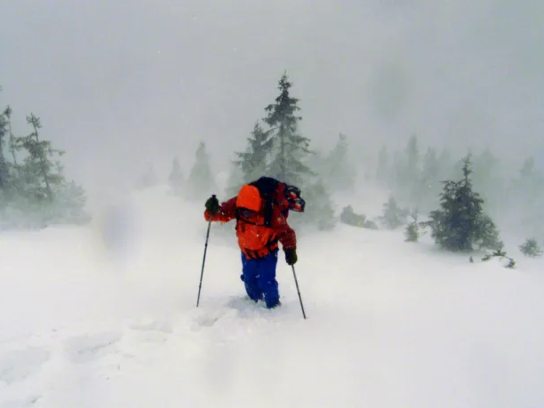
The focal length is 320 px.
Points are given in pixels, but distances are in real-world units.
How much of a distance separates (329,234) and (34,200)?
19.0m

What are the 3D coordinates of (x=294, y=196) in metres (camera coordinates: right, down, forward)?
(0.44, -0.14, 6.04)

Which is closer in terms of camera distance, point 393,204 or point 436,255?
point 436,255

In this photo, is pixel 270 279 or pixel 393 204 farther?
pixel 393 204

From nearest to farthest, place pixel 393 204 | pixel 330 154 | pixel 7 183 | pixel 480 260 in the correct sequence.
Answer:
pixel 480 260 < pixel 7 183 < pixel 393 204 < pixel 330 154

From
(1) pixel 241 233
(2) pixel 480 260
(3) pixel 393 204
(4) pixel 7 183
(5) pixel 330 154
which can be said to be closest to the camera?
(1) pixel 241 233

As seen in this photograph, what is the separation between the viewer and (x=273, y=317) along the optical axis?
220 inches

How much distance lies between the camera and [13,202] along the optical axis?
19494 millimetres

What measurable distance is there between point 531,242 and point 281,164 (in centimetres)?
1569

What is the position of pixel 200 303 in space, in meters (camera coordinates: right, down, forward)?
(-1.41, 1.96, 6.28)

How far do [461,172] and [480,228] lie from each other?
3916 centimetres

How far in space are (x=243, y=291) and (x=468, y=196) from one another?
13.5m

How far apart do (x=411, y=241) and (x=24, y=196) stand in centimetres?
2395

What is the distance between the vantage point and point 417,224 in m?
19.3

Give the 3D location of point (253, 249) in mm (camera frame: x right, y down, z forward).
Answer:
(-343, 859, 6019)

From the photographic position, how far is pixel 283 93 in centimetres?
1974

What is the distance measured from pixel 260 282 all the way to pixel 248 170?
16.9 m

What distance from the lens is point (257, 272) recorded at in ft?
20.7

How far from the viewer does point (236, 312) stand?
5.56 meters

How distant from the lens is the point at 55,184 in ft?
74.0

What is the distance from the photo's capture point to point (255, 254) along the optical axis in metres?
6.07

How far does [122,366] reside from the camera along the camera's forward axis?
3.64 metres
